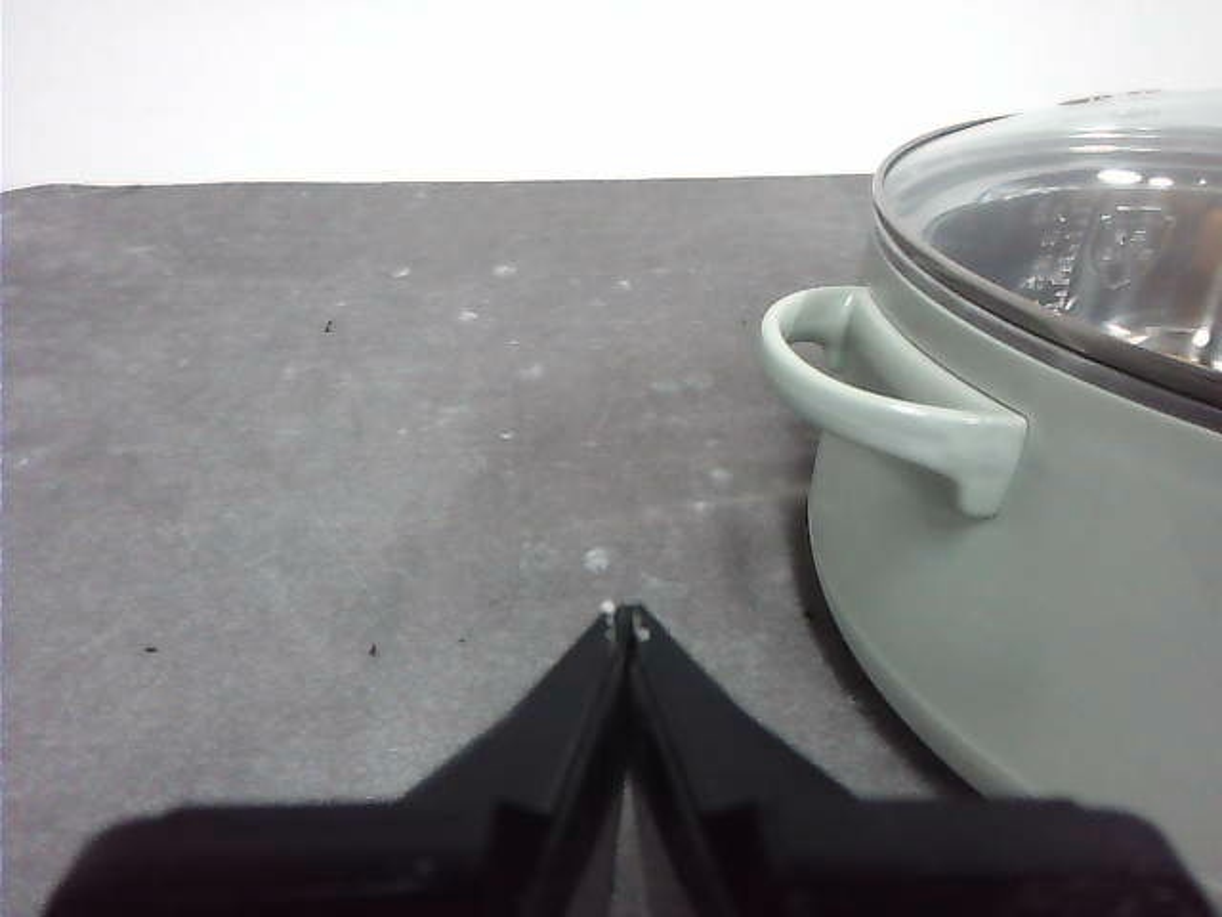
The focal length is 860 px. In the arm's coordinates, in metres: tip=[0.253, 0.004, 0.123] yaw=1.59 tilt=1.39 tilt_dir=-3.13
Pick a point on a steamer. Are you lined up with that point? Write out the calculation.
Steamer: pixel (1032, 554)
Spot straight below the gripper: below the picture
Error right in the picture ≈ 0.086 m
Error up in the picture ≈ 0.047 m
Picture right, in the arm's axes = (cos(yaw), sin(yaw)) = (cos(1.59), sin(1.59)) = (-0.019, 1.000)
Picture up, in the arm's axes = (-sin(yaw), cos(yaw)) = (-1.000, -0.019)
Move = error right × picture right + error up × picture up = 0.086 × (-0.019, 1.000) + 0.047 × (-1.000, -0.019) = (-0.049, 0.085) m
Goal = tip + move = (0.253, 0.004) + (-0.049, 0.085) = (0.204, 0.089) m
Length of the move = √((-0.049)² + 0.085²) = 0.098 m
Lined up (within 0.02 m)? 0.098 ≥ 0.02, so no
